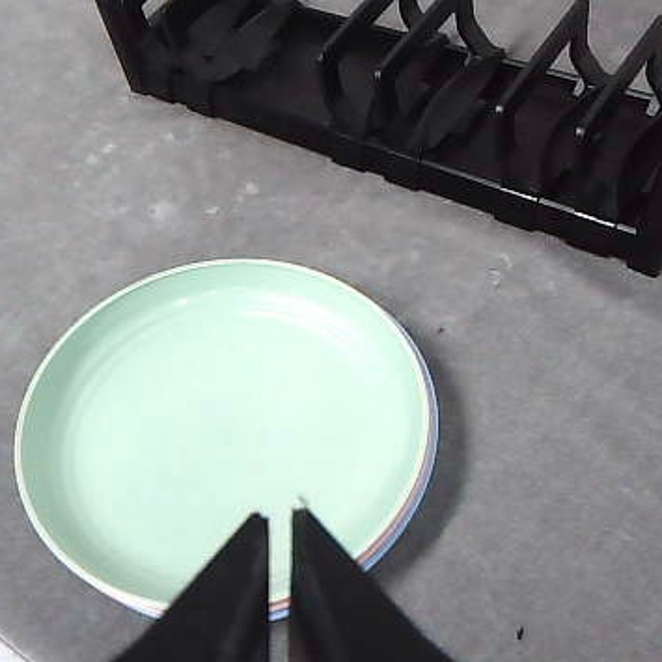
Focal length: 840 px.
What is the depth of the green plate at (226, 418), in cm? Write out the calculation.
True size ≈ 21.0 cm
Edges: (15, 435), (437, 441)
Apparent size = √((437 − 15)² + (441 − 435)²) = 422 px
Depth = focal length × true size / apparent size = 840 × 21.0 / 422 = 41.8 cm
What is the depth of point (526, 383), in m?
0.433
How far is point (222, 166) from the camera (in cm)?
57.3
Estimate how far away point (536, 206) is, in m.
0.476
